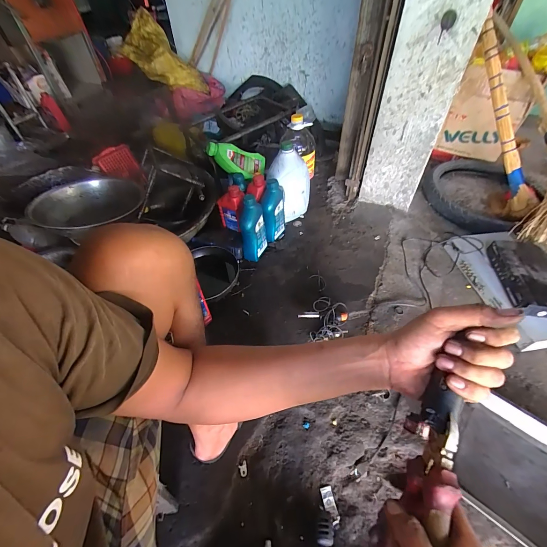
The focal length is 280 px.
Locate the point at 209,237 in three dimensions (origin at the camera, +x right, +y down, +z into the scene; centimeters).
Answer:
(-24.7, -13.9, 108.3)

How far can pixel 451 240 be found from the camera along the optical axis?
40.40 inches

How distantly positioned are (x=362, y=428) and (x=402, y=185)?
2.982 feet

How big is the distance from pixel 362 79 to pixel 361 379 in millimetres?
1058

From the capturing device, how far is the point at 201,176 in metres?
1.212

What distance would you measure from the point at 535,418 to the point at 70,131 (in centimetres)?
257.7

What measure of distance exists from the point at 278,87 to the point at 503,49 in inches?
43.58

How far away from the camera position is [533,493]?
607 mm

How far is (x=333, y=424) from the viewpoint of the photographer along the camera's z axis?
0.691m

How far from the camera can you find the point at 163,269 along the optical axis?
36.6 cm

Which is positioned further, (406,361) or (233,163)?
(233,163)

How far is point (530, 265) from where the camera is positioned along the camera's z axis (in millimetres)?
865

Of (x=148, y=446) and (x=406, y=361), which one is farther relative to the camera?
(x=148, y=446)

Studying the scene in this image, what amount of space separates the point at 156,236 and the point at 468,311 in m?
0.365

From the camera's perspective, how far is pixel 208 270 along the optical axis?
108.9cm

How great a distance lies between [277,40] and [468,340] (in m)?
1.775

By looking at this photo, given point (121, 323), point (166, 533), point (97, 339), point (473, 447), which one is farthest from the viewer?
point (473, 447)

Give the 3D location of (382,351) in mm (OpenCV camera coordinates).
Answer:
(124, 88, 316)

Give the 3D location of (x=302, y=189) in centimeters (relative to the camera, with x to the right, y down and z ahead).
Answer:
(12.0, -34.4, 115.0)

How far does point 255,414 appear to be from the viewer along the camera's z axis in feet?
1.199

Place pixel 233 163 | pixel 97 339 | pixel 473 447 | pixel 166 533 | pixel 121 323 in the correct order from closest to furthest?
pixel 97 339 → pixel 121 323 → pixel 166 533 → pixel 473 447 → pixel 233 163

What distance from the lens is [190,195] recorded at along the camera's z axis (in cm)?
107.6
